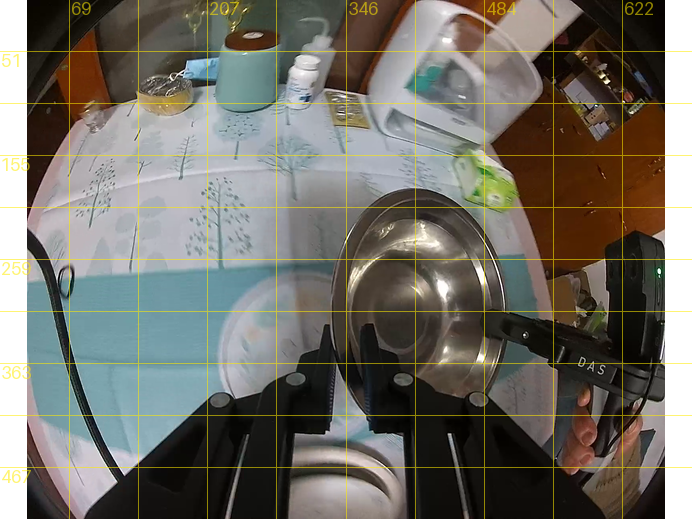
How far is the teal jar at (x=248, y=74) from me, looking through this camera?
25.3 centimetres.
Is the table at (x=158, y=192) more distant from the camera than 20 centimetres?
Yes.
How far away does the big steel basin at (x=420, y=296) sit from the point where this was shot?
17.2 centimetres.
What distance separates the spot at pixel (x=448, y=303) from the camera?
17.6 centimetres.
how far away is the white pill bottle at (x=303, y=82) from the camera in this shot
30.1 centimetres.
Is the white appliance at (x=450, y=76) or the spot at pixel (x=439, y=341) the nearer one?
The spot at pixel (x=439, y=341).
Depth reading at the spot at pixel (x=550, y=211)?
126.5 centimetres.
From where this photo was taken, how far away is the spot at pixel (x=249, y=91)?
28.5 centimetres.
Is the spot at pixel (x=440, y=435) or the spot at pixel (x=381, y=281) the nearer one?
The spot at pixel (x=440, y=435).
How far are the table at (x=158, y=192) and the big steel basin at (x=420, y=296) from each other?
34.1 centimetres.
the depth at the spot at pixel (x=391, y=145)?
40.1 centimetres.
